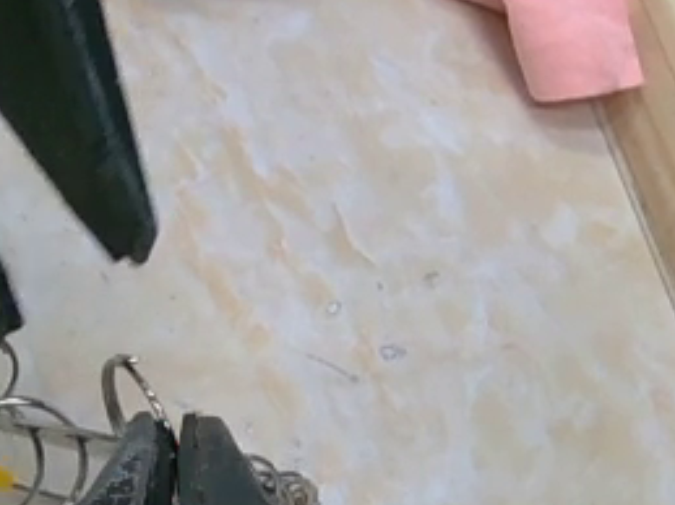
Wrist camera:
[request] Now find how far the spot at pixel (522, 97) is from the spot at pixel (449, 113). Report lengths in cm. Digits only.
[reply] 4.5
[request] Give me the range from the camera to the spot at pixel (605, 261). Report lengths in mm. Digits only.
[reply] 429
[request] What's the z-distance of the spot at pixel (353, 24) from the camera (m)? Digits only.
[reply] 0.416
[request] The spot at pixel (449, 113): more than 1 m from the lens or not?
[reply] no
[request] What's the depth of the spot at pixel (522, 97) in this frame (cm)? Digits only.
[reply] 45.0
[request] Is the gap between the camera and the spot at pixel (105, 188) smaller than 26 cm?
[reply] yes
